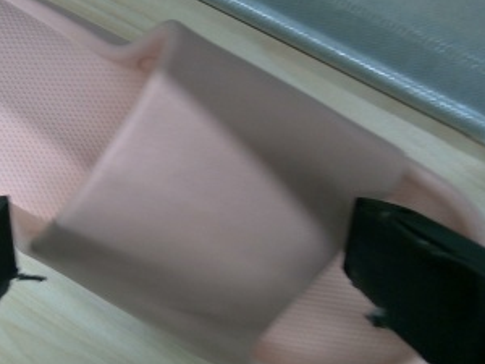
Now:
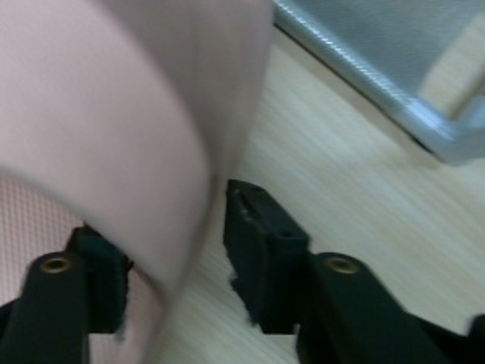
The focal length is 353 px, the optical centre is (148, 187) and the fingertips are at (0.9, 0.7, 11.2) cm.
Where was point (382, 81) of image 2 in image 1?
[465, 111]
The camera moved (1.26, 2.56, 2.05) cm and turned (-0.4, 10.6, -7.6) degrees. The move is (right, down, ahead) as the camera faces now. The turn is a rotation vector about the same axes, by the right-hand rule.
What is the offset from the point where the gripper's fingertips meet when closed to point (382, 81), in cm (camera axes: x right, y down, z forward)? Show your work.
Match in image 1: (465, 111)
Lens distortion: small
With the camera's turn undone = (465, 111) rotated by (0.4, -10.6, 7.6) degrees = (369, 152)
Shift in y = 152 - 81 = 71 px
Pixels from centre = 152 - 187 = -35 px
Depth = (focal length * move down - pixels from centre * move ahead) / shift = (353 * 2.56 - (-35) * 2.05) / 71 = (903.68 - (-71.75)) / 71 = 975.43 / 71 = 13.7 cm
Right of the camera = (x - centre x) * depth / focal length = (382 - 148) * 13.7 / 353 = 9.1 cm
Down from the camera = (y - centre y) * depth / focal length = (81 - 187) * 13.7 / 353 = -4.1 cm
From the fingertips = (right, down, depth) - fingertips = (9.1, -4.1, 13.7) - (0.9, 0.7, 11.2) = (8.2, -4.8, 2.5) cm
Between the fingers? no
